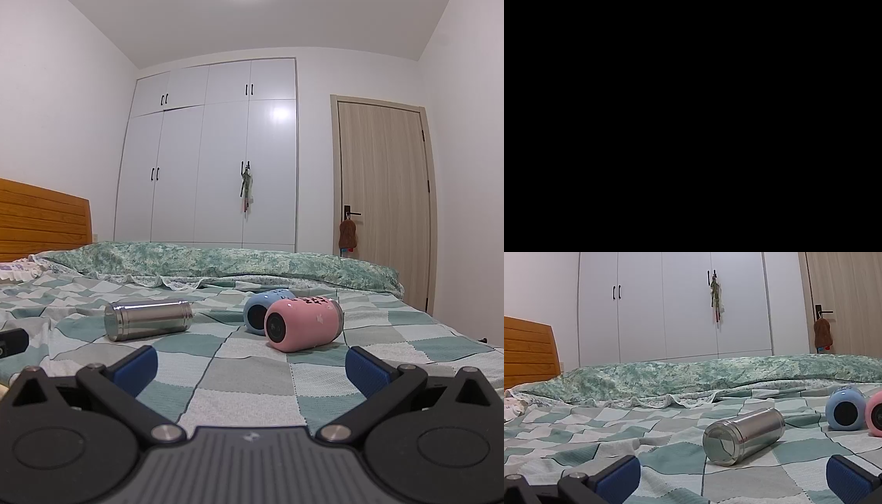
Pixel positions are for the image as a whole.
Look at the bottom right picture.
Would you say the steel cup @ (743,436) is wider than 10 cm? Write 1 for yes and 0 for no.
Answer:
0
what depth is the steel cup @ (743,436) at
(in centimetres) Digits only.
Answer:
40.7
